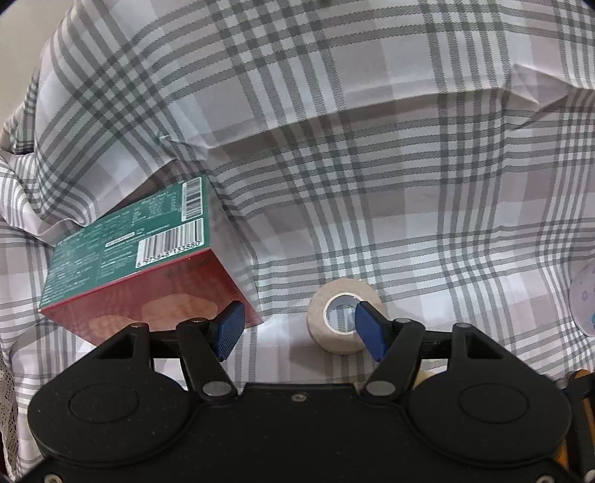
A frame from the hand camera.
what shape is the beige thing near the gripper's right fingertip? a ring, like a tape roll
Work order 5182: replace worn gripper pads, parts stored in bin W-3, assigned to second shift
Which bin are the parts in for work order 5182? Bin W-3
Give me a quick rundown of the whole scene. A black gripper with blue fingertips reaches in from the bottom over a wrinkled grey and white plaid cloth. A red and green box sits tilted on the left, with a beige roll near the right fingertip. Other items are only partly visible at the right edge.
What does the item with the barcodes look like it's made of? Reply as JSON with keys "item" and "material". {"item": "box with barcodes", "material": "cardboard"}
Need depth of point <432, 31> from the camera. About 9.4 cm.
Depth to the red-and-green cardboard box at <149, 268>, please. About 12.2 cm.
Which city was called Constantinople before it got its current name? Istanbul was formerly called Constantinople.
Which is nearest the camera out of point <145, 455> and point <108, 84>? Point <145, 455>.
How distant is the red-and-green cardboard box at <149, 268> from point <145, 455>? About 10.2 cm.
